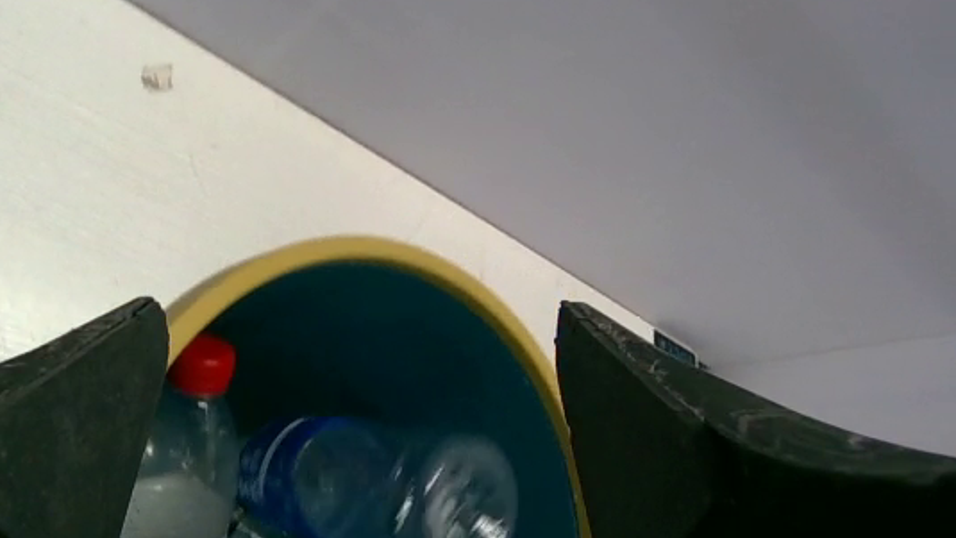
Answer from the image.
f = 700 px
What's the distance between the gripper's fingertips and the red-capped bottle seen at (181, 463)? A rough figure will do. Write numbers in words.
twenty-three centimetres
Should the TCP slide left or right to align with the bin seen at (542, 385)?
right
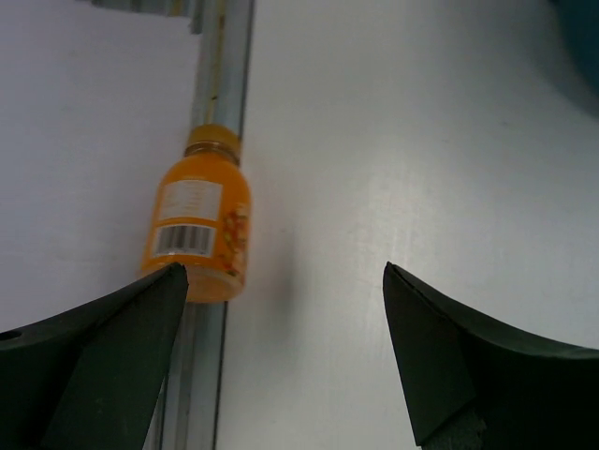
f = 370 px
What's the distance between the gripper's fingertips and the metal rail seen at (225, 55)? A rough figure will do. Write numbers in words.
twenty-one centimetres
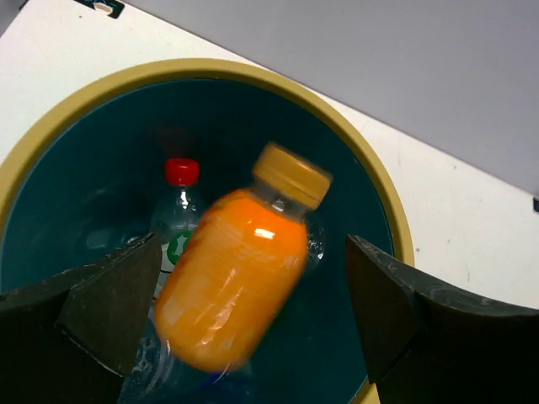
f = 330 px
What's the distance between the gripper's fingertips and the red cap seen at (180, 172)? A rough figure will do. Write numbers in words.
seventeen centimetres
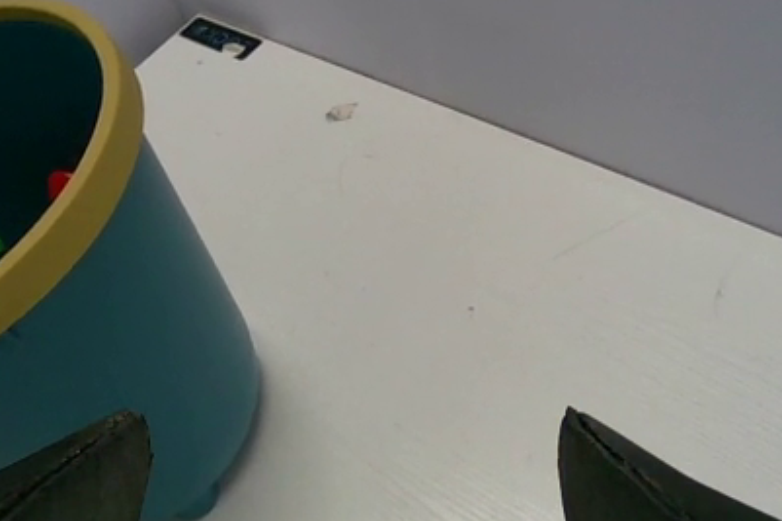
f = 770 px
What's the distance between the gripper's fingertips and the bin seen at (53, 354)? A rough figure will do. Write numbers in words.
twenty-four centimetres
